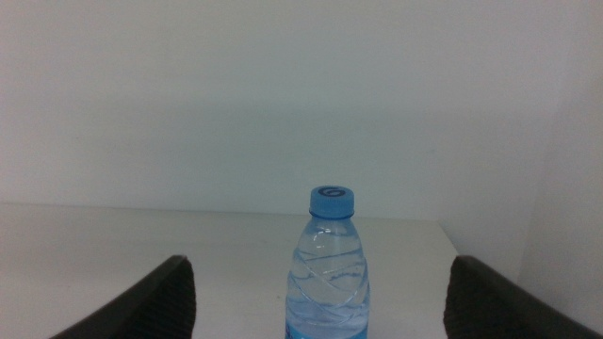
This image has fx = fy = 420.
Camera distance of the bottle near (x=327, y=300)? Reply in plain English. From the viewpoint of this photo, the bottle near (x=327, y=300) is 29.7 centimetres away.
Determine the physical width of the blue cap near (x=332, y=198). Reply in plain English. Measured across, the blue cap near (x=332, y=198) comes to 3.1 centimetres.
